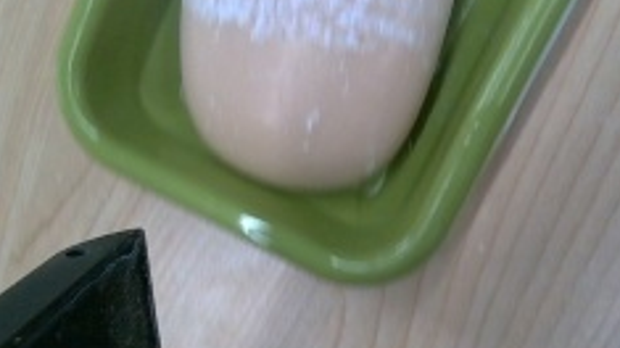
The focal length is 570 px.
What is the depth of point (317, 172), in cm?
12.3
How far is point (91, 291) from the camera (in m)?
0.074
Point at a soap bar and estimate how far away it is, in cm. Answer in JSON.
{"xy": [315, 43], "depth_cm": 11.2}
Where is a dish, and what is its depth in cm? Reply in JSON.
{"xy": [215, 172], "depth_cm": 12.8}
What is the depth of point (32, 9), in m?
0.153
